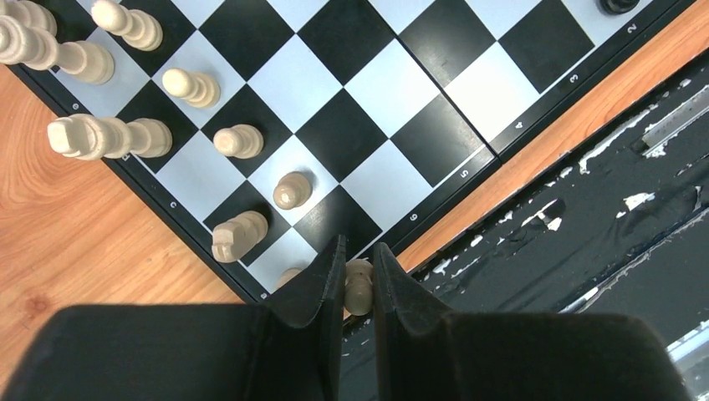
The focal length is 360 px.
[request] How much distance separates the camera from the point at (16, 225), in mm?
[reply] 195 mm.
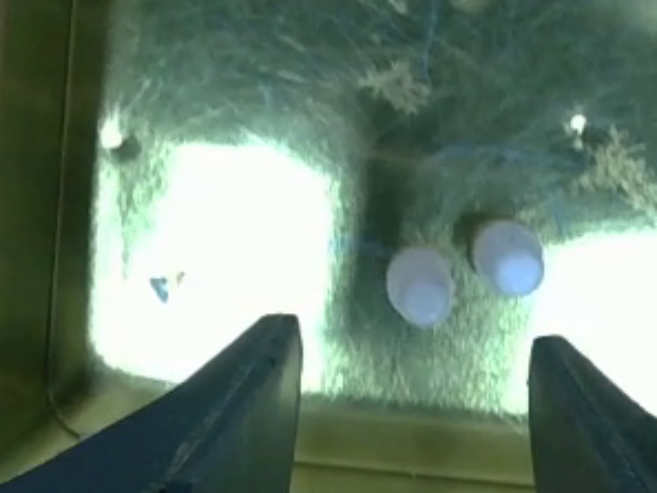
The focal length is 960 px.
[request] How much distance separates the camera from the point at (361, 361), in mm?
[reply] 235 mm.
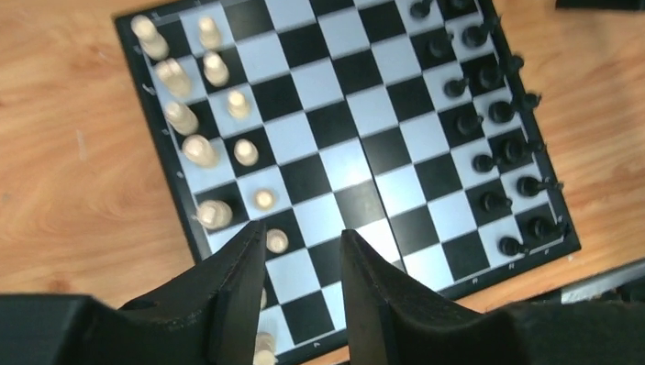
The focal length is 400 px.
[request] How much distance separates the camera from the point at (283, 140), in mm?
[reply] 288 mm.
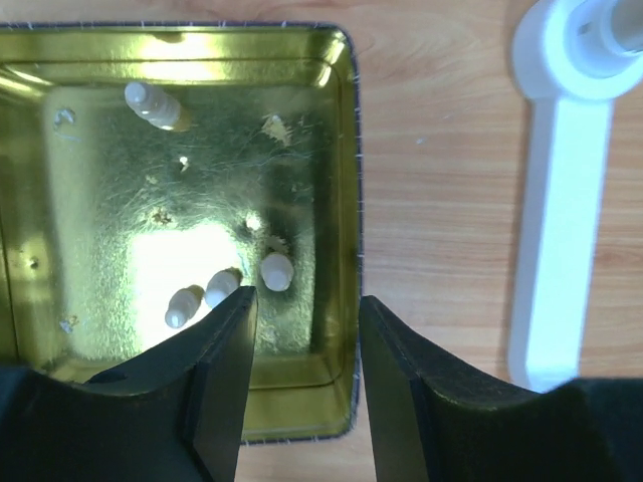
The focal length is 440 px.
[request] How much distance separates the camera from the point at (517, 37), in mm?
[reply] 218 mm.
